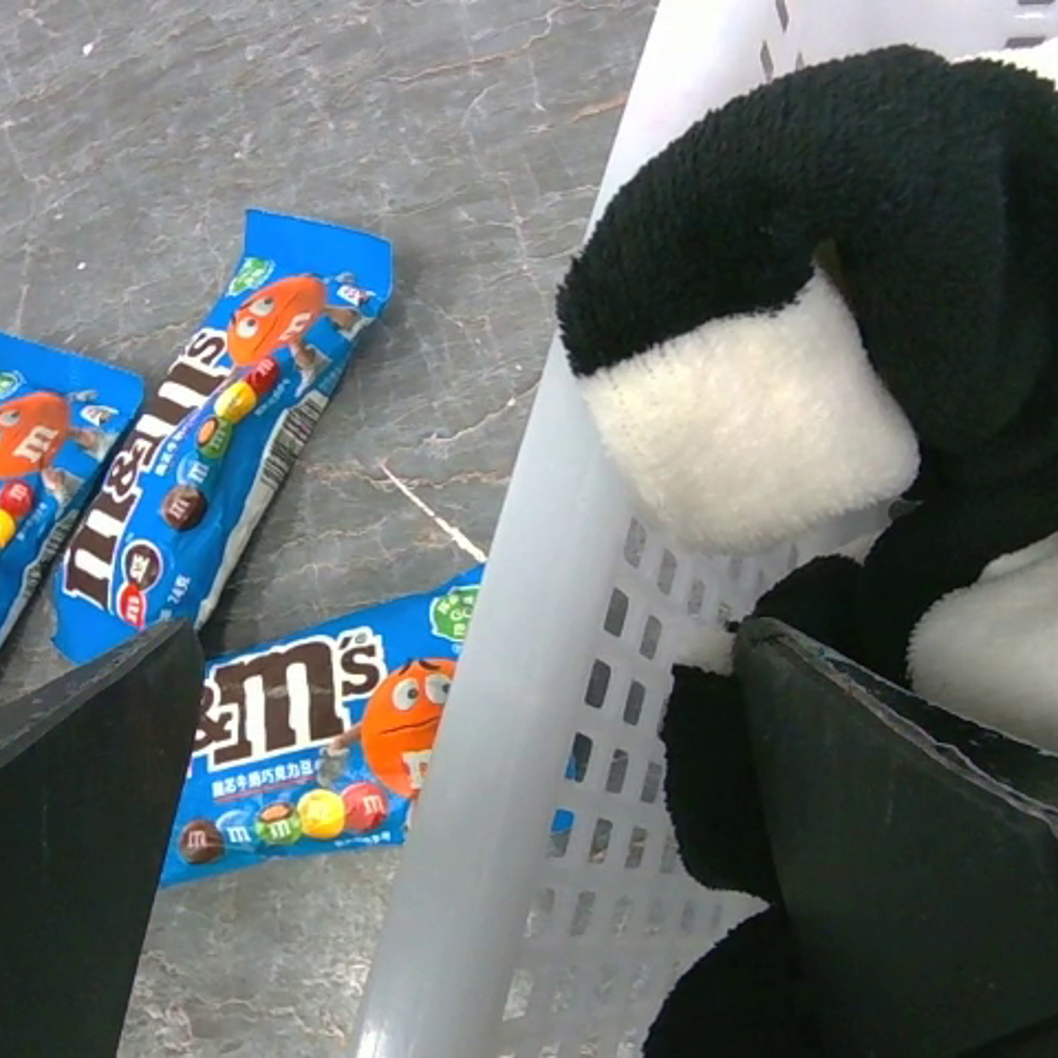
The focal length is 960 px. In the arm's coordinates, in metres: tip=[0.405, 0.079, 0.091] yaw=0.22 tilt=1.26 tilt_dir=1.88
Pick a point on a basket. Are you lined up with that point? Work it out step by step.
Basket: pixel (545, 931)
Where the gripper would land if lowered vertically: (566, 719)
Offset right in the picture ≈ 0.013 m (measured parallel to the ground, though from here the point appears left of the landing spot)
Offset up in the picture ≈ -0.042 m
Picture right, in the arm's axes = (cos(yaw), sin(yaw)) = (cos(0.22), sin(0.22)) = (0.976, 0.218)
Picture up, in the arm's axes = (-sin(yaw), cos(yaw)) = (-0.218, 0.976)
Move = offset right × picture right + offset up × picture up = 0.013 × (0.976, 0.218) + (-0.042) × (-0.218, 0.976) = (0.022, -0.038) m
Goal = tip + move = (0.405, 0.079) + (0.022, -0.038) = (0.427, 0.041) m
Length of the move = √(0.022² + (-0.038)²) = 0.044 m
Lined up (within 0.02 m)? 0.044 ≥ 0.02, so no
